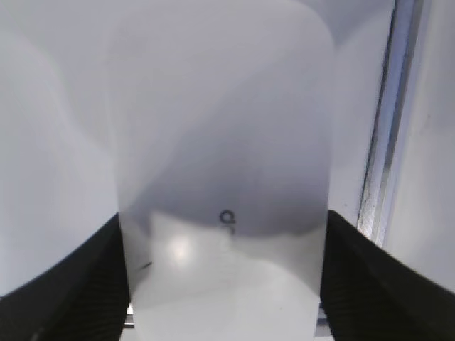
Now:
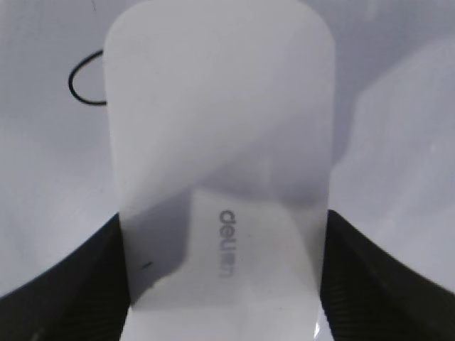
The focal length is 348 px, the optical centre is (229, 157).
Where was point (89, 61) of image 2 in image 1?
out of view
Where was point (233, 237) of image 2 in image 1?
moved
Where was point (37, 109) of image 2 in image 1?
out of view
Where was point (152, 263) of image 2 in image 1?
moved
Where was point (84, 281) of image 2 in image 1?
on the gripper
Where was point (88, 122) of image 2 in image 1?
out of view
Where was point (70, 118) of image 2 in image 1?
out of view
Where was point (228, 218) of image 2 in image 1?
moved
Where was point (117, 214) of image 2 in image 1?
on the gripper
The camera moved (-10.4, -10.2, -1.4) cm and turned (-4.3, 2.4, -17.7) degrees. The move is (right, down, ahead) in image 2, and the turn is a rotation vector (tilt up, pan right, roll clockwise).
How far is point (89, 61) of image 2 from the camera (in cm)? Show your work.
Match in image 1: out of view, so can't triangulate
Estimated depth: about 16.5 cm
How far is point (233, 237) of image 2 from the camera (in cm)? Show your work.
Match in image 1: it moved, so can't triangulate
Estimated depth: about 10.3 cm
